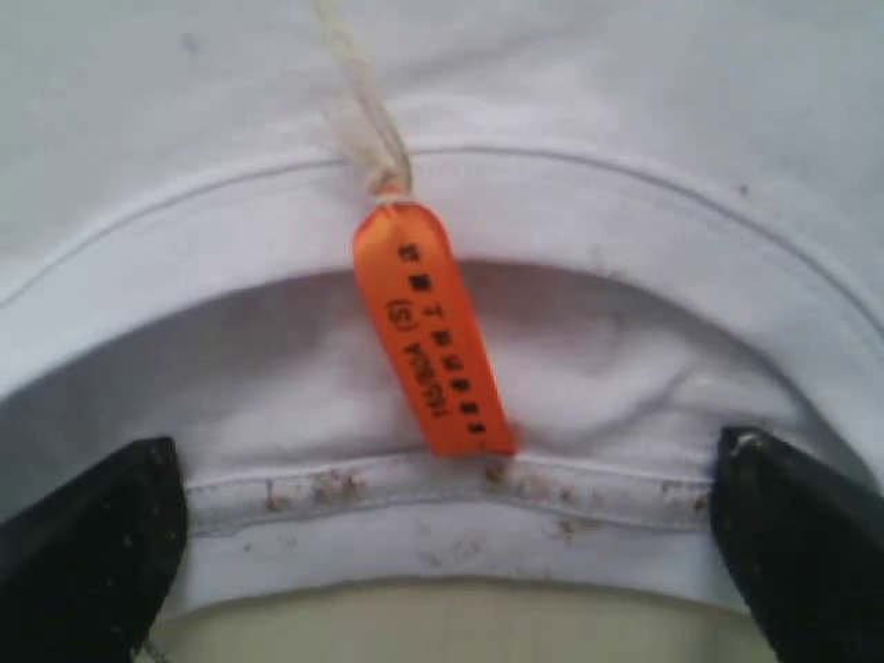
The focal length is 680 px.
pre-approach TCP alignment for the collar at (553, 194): right: 1 inch, up: 2 inches
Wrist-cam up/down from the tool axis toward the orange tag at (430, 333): up
